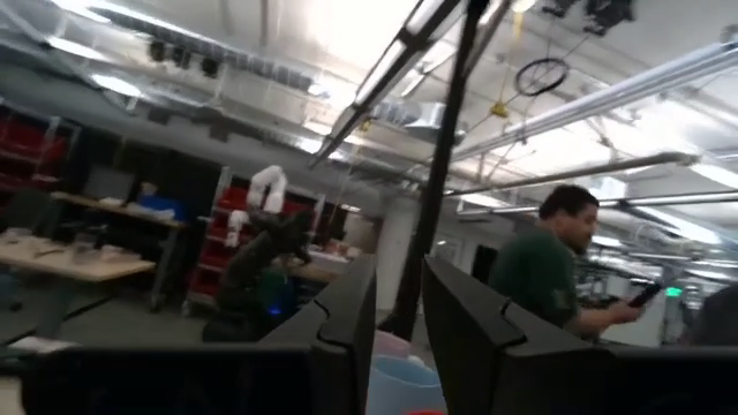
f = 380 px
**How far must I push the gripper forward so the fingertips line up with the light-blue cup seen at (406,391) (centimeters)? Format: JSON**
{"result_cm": 15.7}

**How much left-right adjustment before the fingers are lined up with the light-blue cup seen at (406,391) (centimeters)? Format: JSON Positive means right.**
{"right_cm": 2.0}

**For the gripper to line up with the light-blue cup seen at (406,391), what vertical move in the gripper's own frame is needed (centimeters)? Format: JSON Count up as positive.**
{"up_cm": -20.6}

